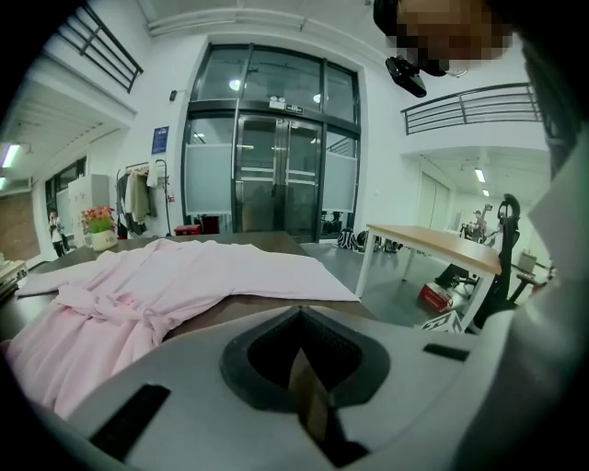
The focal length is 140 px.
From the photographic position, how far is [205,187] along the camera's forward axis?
6.989 ft

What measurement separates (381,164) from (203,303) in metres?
3.59

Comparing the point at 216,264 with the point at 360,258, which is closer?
the point at 216,264

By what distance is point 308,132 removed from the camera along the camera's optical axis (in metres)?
2.30

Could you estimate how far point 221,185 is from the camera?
86.50 inches

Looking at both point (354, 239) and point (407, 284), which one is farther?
point (354, 239)

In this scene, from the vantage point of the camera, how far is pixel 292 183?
8.223 feet

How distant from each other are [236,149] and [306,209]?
5.614 ft

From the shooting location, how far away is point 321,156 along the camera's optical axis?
2.49 metres

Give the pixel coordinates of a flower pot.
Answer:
(96, 230)

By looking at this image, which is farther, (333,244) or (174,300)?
(333,244)

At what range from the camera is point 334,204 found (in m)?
2.94

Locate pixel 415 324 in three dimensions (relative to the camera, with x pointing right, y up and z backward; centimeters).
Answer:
(106.6, -78.7, -90.2)

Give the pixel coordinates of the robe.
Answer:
(139, 284)

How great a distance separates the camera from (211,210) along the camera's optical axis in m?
2.27

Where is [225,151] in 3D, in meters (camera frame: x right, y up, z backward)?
(-1.248, 1.508, -2.052)

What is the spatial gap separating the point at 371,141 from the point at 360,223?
1806 millimetres

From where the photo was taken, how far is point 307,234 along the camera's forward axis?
2898mm

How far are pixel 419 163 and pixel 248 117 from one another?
445.2cm
